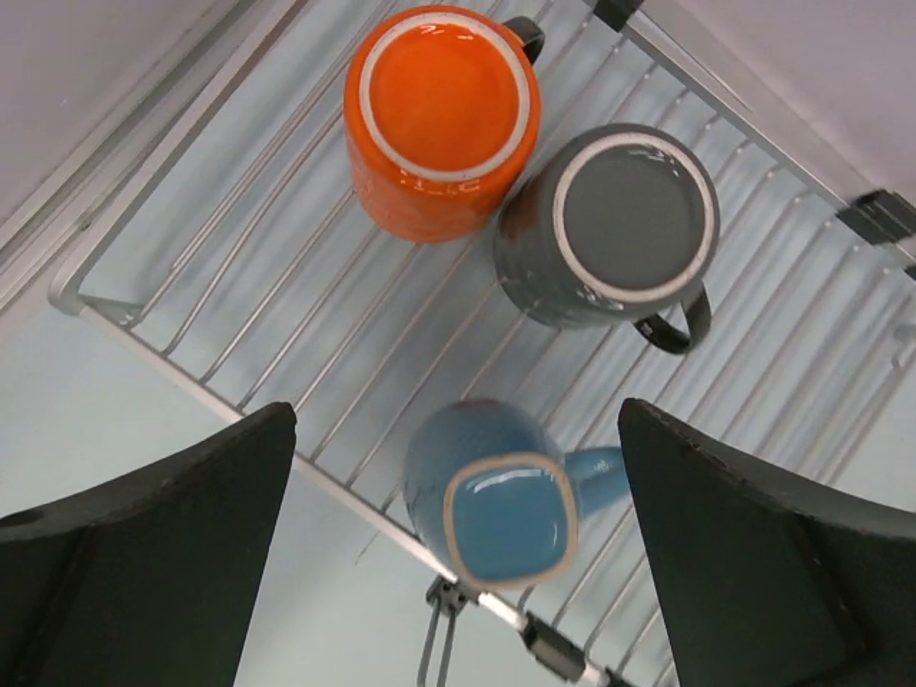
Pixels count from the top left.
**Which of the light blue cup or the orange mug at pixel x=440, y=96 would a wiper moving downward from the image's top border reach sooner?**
The orange mug.

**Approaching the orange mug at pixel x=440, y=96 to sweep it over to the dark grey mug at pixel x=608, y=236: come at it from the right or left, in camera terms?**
Left.

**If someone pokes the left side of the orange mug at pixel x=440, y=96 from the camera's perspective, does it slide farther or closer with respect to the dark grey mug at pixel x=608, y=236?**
Closer.

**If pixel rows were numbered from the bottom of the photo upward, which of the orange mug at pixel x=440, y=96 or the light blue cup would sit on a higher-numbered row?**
The orange mug.

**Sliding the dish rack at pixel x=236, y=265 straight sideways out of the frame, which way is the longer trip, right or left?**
Right.

